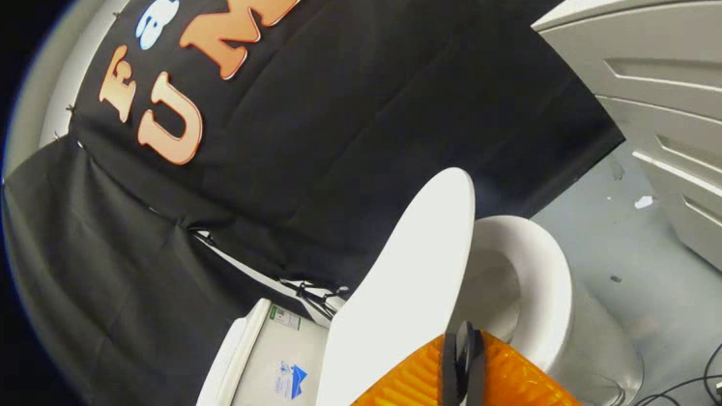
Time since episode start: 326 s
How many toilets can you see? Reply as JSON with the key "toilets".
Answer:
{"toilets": 1}
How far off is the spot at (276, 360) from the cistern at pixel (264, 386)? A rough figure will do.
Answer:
around 87 mm
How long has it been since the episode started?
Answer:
It has been 326 seconds since the episode started.
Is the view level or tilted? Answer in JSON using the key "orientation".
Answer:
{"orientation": "tilted"}
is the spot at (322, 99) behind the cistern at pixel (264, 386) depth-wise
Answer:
yep
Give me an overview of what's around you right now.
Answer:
A white toilet with its lid raised stands on a grey floor, in front of a large black sheet hung as a backdrop. Colourful letters are fixed to the sheet, and part of a white panelled piece sits off to the right. Your orange gripper fingers are at the bottom edge, and the whole view is tilted.
